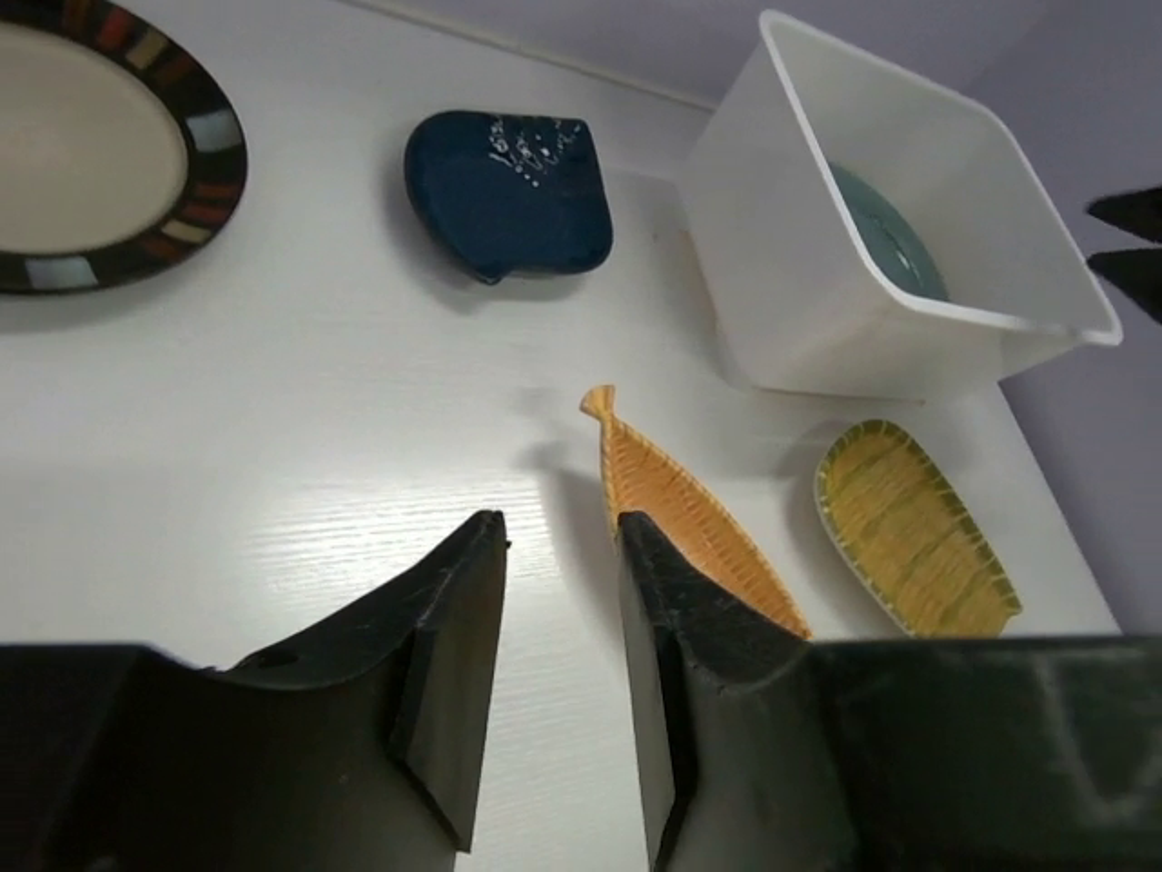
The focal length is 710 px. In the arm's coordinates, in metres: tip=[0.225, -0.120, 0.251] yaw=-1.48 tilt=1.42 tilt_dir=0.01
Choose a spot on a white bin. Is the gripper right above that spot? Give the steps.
White bin: at (812, 318)
Where the gripper would land: (334, 702)
Offset right in the image ≈ 0.262 m
Offset up in the image ≈ 0.259 m
Image right, in the arm's axes = (cos(yaw), sin(yaw)) = (cos(-1.48), sin(-1.48)) = (0.091, -0.996)
Image up, in the arm's axes = (-sin(yaw), cos(yaw)) = (0.996, 0.091)
Move = offset right × image right + offset up × image up = 0.262 × (0.091, -0.996) + 0.259 × (0.996, 0.091) = (0.282, -0.237) m
New position = tip + move = (0.225, -0.120) + (0.282, -0.237) = (0.507, -0.357) m
Distance to move = √(0.282² + (-0.237)²) = 0.368 m
Lined up (within 0.02 m)? 0.368 ≥ 0.02, so no
